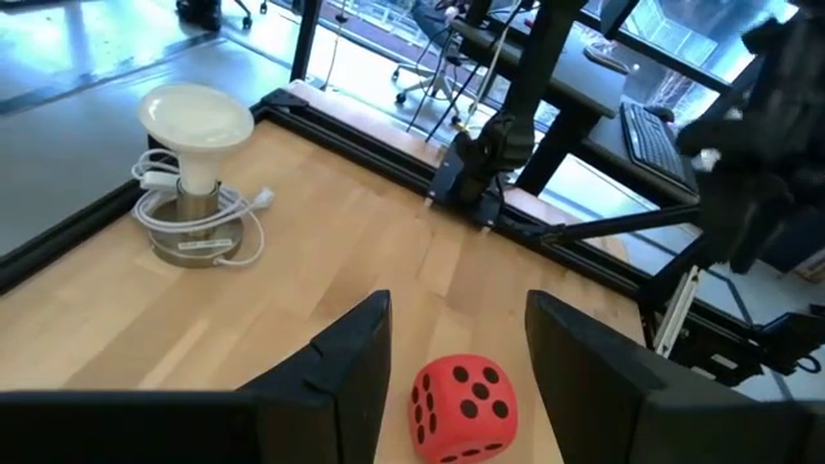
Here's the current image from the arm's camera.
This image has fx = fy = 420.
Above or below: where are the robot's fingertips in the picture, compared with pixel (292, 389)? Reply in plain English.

In the picture, the robot's fingertips are above pixel (292, 389).

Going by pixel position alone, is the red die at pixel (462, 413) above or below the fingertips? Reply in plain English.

The red die at pixel (462, 413) appears below the fingertips in the image.

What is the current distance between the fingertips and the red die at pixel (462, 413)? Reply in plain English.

The red die at pixel (462, 413) lies roughly 289 mm from the fingertips.

